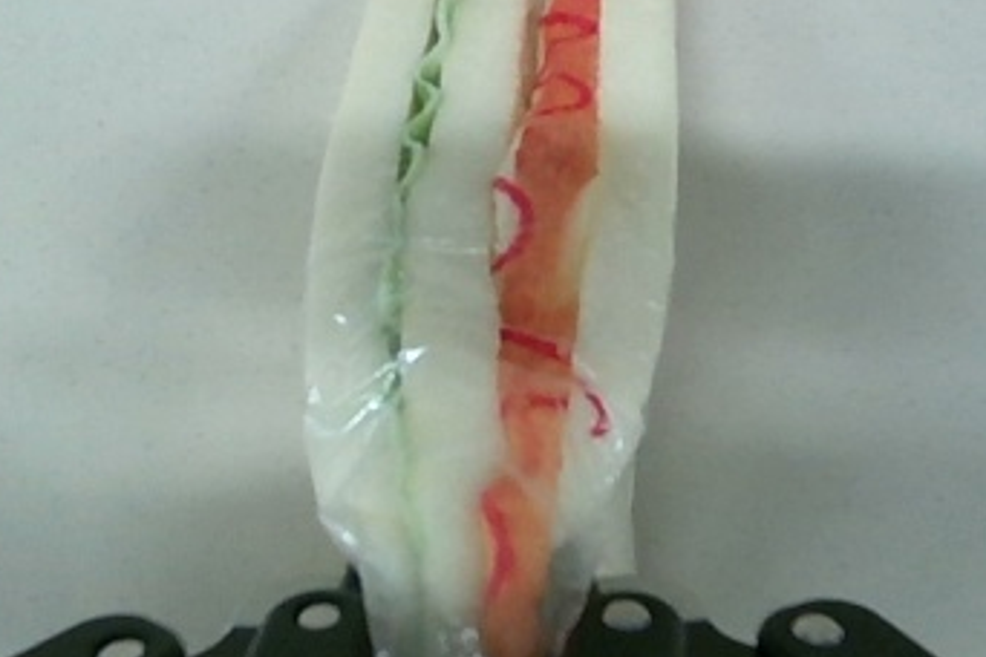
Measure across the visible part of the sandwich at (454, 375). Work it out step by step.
Actual size ≈ 4.1 cm
Endpoints: (303, 366), (654, 387)
Size in the image = √((654 − 303)² + (387 − 366)²) = 352 px
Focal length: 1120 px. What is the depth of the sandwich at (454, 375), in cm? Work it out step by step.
Distance = focal length × actual size ÷ size in the image = 1120 × 4.1 ÷ 352 = 13.0 cm
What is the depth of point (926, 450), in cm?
20.5
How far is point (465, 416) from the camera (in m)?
0.126
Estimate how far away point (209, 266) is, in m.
0.192
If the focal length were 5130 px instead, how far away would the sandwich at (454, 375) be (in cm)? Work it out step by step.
Distance = focal length × actual size ÷ size in the image = 5130 × 4.1 ÷ 352 = 59.8 cm
